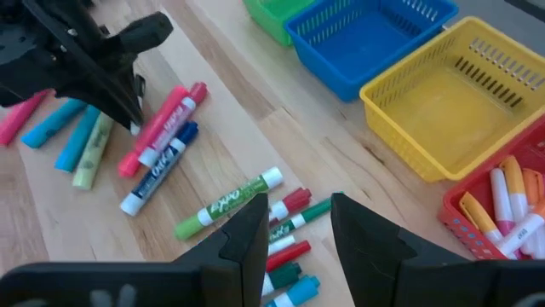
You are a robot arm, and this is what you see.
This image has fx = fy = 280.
Which is further into the scene, pixel (x=390, y=243) or pixel (x=70, y=242)?
=> Pixel (x=70, y=242), by depth.
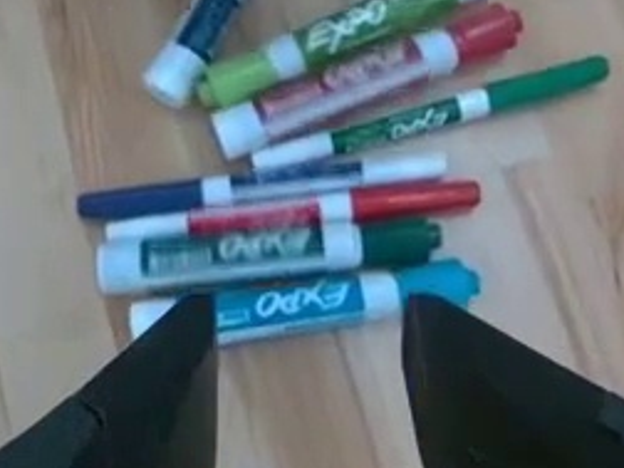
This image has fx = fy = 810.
Which is further into the scene, pixel (x=258, y=82) or pixel (x=600, y=414)?
=> Pixel (x=258, y=82), by depth.
